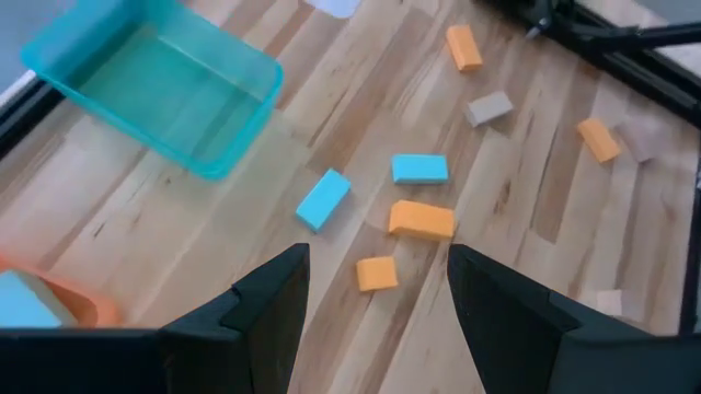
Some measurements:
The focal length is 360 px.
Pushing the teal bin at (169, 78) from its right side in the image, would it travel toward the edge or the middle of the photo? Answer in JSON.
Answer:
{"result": "the edge"}
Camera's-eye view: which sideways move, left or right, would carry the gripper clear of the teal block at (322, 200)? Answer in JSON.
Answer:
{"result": "right"}
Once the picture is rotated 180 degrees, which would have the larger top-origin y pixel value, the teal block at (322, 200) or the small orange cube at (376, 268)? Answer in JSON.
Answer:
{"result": "the teal block"}
